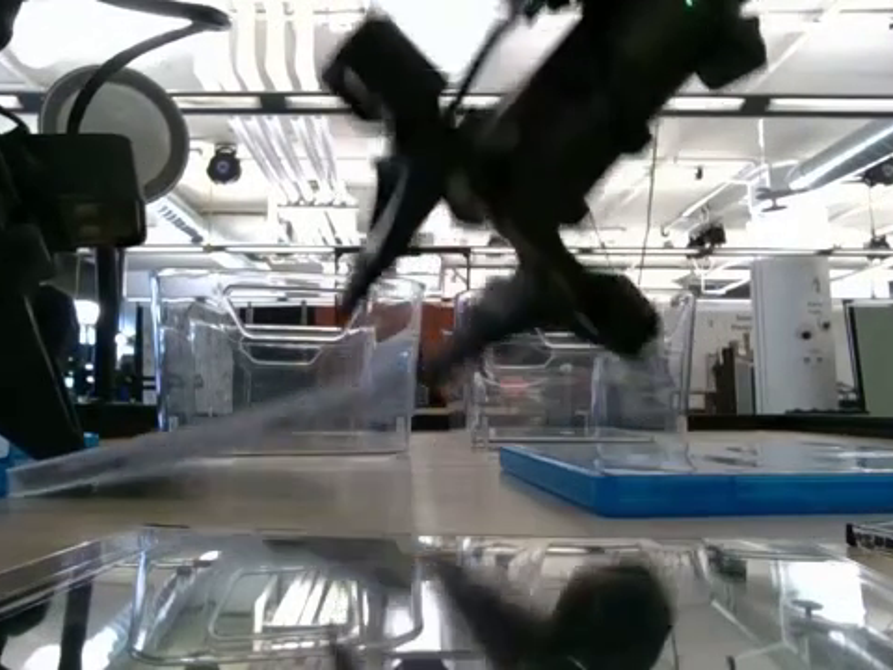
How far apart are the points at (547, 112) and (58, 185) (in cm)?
19.9
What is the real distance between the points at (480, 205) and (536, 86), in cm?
5.3
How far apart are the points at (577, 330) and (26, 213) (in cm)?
26.0
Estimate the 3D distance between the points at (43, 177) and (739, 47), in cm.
29.5
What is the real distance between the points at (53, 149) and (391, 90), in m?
0.142
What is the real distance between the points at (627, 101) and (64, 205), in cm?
23.6
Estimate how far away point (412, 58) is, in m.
0.219
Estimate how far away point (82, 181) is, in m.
0.247
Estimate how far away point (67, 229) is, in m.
0.267
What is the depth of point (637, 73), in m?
0.247
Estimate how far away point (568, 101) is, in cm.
24.6
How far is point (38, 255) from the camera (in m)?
0.210
